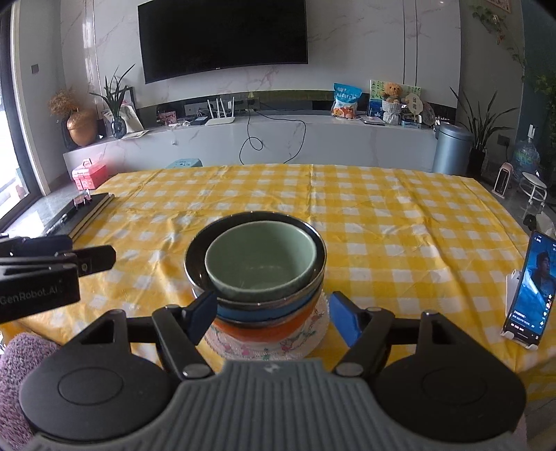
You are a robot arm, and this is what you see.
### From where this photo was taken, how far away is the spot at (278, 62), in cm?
143.2

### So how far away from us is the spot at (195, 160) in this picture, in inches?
58.8

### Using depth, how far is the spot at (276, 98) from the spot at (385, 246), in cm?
163.6

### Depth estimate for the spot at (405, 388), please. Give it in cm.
4.7

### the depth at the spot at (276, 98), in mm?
1685

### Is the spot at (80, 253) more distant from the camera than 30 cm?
No.

